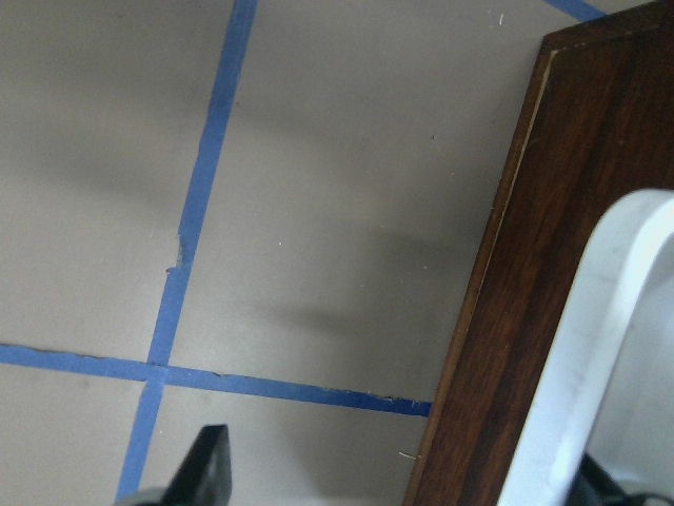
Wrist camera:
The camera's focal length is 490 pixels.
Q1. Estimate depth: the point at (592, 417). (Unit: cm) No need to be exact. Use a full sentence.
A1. The point at (592, 417) lies at roughly 13 cm from the camera.

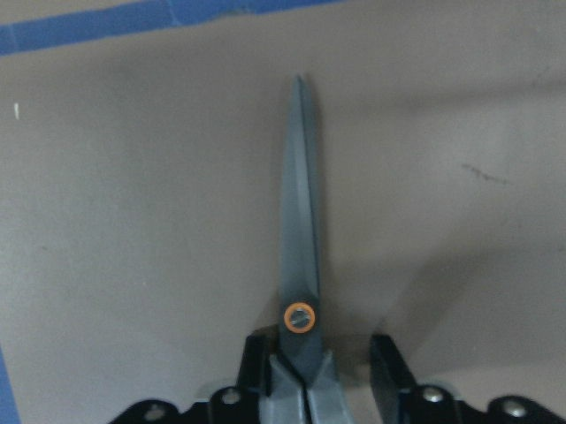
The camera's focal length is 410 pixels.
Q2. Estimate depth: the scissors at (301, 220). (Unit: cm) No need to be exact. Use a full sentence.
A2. The scissors at (301, 220) lies at roughly 14 cm from the camera.

